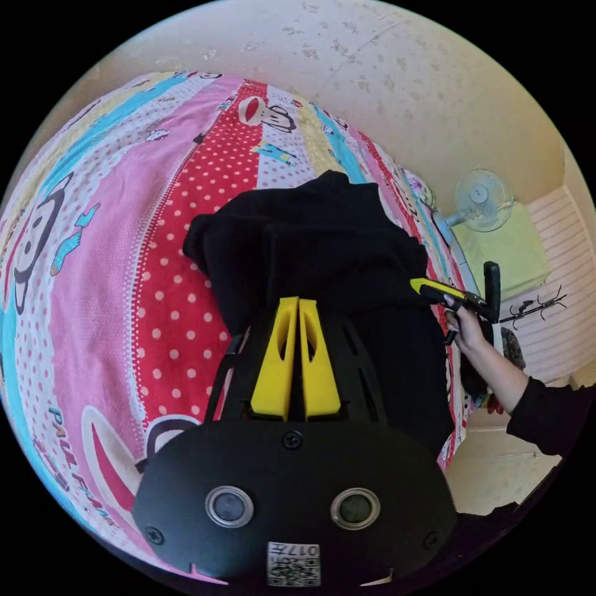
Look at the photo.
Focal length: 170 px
Compare the depth of the point at (x=343, y=394) and the point at (x=212, y=357). Which is farther? Answer in JSON. -> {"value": "point at (x=212, y=357)"}
camera to the point at (x=205, y=360) distance pls
Give it in metres. Answer in JSON. -> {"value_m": 0.130}
How far back from the lens is the point at (x=252, y=156), in metres? Answer in JSON. -> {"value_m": 0.227}
Looking from the camera, how much further away is the point at (x=208, y=185) than the point at (x=147, y=243), in metres? Answer in JSON. -> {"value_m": 0.052}
